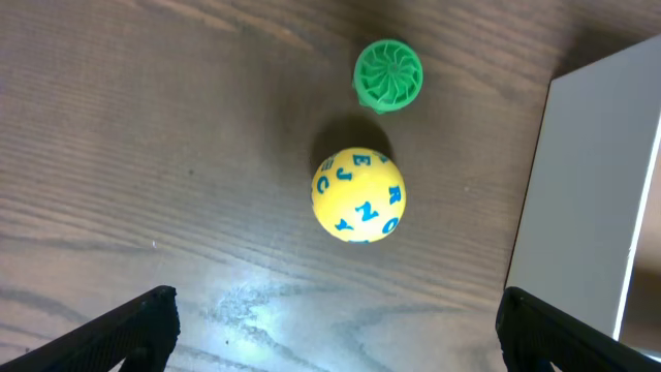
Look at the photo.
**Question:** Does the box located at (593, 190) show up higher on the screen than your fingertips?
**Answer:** Yes

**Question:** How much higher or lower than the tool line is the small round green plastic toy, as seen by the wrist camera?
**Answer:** Up: 43 mm

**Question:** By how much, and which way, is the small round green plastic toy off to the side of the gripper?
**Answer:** Right: 41 mm

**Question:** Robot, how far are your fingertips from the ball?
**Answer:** About 116 mm

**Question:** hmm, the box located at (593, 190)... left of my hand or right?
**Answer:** Right

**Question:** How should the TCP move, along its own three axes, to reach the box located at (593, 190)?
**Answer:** Right: 165 mm, down: 23 mm and forward: 118 mm

